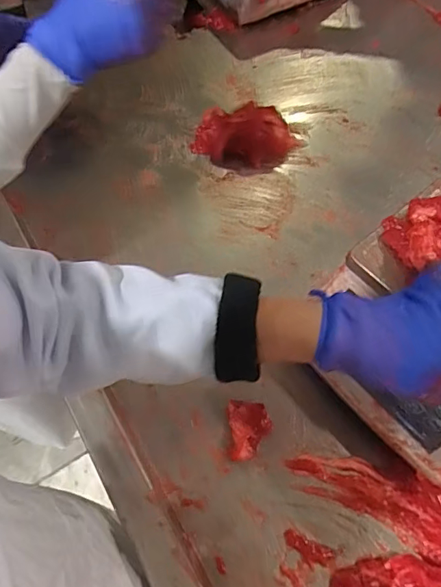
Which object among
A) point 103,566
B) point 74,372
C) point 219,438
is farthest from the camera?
point 219,438

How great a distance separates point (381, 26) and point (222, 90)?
34.7cm

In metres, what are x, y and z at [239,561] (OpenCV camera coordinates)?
(0.019, 0.260, 0.469)

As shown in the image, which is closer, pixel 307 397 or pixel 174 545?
pixel 174 545

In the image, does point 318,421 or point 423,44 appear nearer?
point 318,421

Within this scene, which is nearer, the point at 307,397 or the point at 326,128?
the point at 307,397

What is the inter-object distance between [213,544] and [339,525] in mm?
128

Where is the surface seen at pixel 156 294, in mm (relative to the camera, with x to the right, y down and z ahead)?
(-46, 0, 332)

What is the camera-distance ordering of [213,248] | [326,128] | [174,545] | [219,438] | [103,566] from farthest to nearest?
[326,128]
[213,248]
[219,438]
[174,545]
[103,566]

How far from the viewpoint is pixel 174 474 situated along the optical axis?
1.655 ft

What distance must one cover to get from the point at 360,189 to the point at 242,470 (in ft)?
1.419

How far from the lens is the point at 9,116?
1.349 feet

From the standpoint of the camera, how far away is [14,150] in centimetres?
42.8

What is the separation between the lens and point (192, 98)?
77.8 centimetres

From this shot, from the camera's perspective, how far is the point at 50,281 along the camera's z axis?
32.2 centimetres

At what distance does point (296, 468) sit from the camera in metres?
0.503

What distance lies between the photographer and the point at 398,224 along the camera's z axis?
18.06 inches

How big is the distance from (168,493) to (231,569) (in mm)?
93

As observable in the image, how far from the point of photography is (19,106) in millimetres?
407

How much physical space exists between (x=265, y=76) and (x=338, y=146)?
0.192 metres

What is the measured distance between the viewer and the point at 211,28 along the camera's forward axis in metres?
0.858

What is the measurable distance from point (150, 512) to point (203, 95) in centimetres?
63.6

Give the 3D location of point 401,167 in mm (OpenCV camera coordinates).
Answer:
(281, -195, 702)
